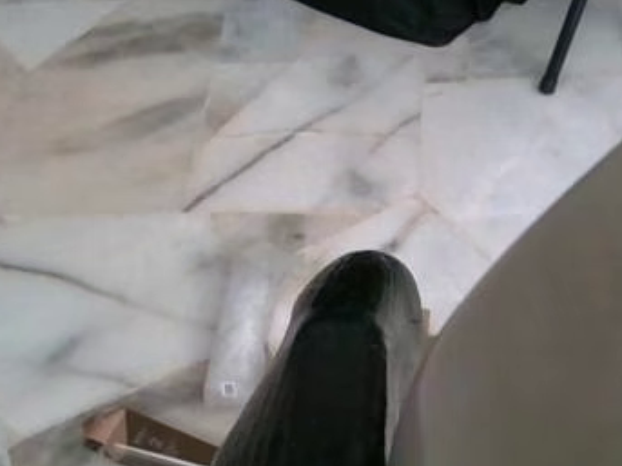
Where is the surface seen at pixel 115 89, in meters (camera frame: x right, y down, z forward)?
(-0.286, -0.212, 1.083)

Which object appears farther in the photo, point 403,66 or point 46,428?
point 403,66

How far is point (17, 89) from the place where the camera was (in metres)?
1.105

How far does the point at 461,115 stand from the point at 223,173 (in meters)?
0.331

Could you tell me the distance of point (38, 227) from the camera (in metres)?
0.954

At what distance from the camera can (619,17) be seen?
105.4 centimetres

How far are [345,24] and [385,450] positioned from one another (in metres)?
1.093

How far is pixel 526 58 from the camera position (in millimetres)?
1025

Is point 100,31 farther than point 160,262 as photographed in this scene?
Yes

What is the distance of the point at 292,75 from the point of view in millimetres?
1060

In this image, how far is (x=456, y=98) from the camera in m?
0.998

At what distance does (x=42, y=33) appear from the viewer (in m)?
1.177

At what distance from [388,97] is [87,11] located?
20.87 inches

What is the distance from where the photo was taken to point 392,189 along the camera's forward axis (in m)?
0.925

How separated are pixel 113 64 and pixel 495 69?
22.48 inches

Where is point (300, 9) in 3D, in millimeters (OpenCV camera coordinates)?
(-16, -352, 1142)

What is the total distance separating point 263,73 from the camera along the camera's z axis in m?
1.068

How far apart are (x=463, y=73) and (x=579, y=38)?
0.184 meters

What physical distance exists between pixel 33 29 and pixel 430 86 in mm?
643

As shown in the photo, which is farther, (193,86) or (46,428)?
(193,86)

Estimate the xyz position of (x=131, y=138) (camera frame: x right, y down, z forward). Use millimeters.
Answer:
(-248, -132, 1023)
